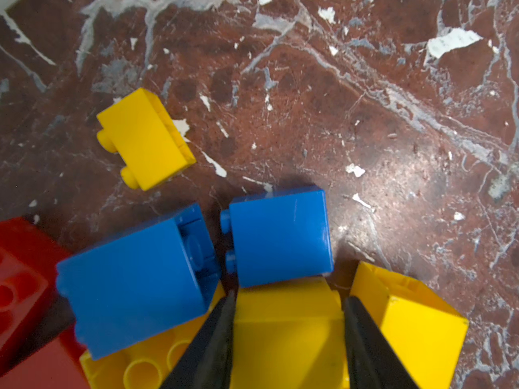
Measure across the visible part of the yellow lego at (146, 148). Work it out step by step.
True size ≈ 3.2 cm
Endpoints: (118, 102), (165, 179)
Size in pixels = √((165 - 118)² + (179 - 102)²) = 90 px
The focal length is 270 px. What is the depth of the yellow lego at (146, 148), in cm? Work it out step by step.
Distance from the camera = focal length · true size / size in pixels = 270 · 3.2 / 90 = 9.6 cm
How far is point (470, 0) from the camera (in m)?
0.130
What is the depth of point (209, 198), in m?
0.120
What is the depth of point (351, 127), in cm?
12.5
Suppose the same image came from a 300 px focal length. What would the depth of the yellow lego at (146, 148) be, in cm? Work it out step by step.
Distance from the camera = focal length · true size / size in pixels = 300 · 3.2 / 90 = 10.7 cm
